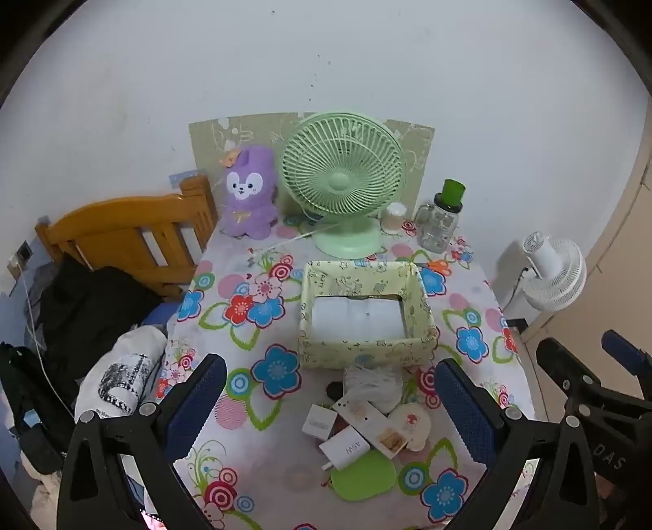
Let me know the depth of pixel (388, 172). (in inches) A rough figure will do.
15 in.

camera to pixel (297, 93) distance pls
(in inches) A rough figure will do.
17 in.

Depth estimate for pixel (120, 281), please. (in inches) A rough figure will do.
28 in.

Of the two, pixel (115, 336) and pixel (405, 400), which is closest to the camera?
Pixel (405, 400).

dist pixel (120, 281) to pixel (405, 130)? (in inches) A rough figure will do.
42 in.

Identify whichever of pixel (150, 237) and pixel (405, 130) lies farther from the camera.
Pixel (150, 237).

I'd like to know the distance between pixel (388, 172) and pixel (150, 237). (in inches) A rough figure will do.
30 in.

